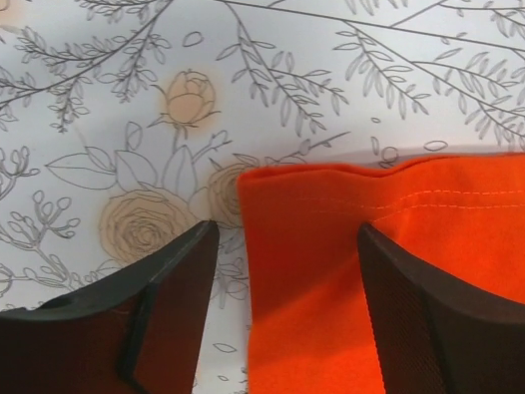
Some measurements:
aim check on the orange fabric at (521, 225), tolerance 0.05 m
Reply YES or NO.
=> NO
